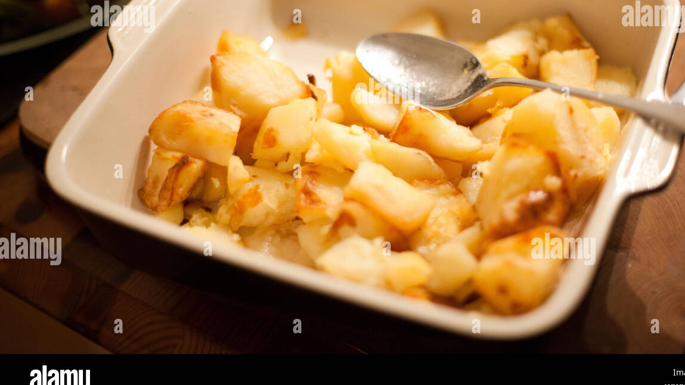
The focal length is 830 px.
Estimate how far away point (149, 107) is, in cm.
41.9
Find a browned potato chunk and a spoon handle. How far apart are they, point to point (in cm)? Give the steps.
Browned potato chunk: pixel (563, 138), depth ≈ 36.5 cm
Spoon handle: pixel (655, 111), depth ≈ 35.9 cm
Gap across the image ≈ 4.1 cm
Depth gap = 36.5 - 35.9 = 0.6 cm
Straight-line distance = sqrt(gap across the image^2 + depth gap^2) = sqrt(4.1^2 + 0.6^2) = 4.1 cm
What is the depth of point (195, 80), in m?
0.45
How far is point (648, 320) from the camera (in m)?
0.38
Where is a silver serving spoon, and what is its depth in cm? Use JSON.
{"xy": [467, 79], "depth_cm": 42.5}
